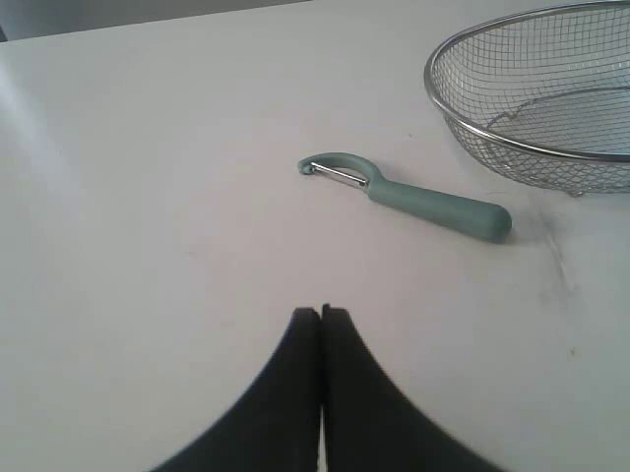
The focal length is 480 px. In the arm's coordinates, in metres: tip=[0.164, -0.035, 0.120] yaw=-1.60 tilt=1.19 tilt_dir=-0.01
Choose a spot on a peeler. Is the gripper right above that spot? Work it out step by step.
Peeler: pixel (418, 197)
Where the gripper would land: below the image
Offset right in the image ≈ 0.065 m
Offset up in the image ≈ 0.180 m
Image right, in the arm's axes = (cos(yaw), sin(yaw)) = (cos(-1.60), sin(-1.60)) = (-0.029, -1.000)
Image up, in the arm's axes = (-sin(yaw), cos(yaw)) = (1.000, -0.029)
Move = offset right · image right + offset up · image up = 0.065 · (-0.029, -1.000) + 0.180 · (1.000, -0.029) = (0.178, -0.070) m
Target = tip + move = (0.164, -0.035) + (0.178, -0.070) = (0.342, -0.105) m
Length of the move = √(0.178² + (-0.070)²) = 0.191 m
Lined up (within 0.02 m)? 0.191 ≥ 0.02, so no
